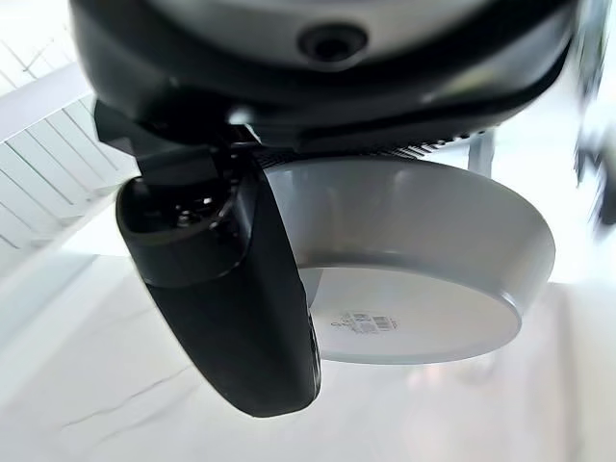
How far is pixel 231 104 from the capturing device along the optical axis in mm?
53

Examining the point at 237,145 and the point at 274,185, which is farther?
the point at 274,185

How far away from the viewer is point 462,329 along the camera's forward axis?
4.91 inches

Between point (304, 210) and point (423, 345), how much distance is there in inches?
4.29

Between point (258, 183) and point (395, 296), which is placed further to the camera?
point (395, 296)

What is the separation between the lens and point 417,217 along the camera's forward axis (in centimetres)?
8.8

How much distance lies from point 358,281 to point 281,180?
0.139 ft

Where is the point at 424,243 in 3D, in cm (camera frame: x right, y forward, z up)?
(3.6, 8.8, -0.1)

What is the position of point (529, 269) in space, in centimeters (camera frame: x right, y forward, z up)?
(7.9, 10.2, -1.0)

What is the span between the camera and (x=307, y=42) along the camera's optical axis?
4.5 centimetres

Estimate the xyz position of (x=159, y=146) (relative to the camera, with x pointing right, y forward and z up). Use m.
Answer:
(-0.027, 0.054, 0.018)

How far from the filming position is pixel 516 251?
0.318 feet

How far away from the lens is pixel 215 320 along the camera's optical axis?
0.06 m

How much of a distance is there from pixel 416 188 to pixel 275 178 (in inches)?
1.70

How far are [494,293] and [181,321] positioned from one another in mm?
92

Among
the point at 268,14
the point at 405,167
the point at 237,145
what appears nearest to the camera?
the point at 268,14

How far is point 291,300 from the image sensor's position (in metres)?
0.07

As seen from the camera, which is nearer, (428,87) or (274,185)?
(428,87)

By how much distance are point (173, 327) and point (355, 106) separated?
59mm

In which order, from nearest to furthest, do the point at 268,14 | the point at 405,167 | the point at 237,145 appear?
the point at 268,14, the point at 237,145, the point at 405,167

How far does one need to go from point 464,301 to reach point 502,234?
25mm

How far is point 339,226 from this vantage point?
0.09m

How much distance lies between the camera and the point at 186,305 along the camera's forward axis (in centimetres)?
5.9
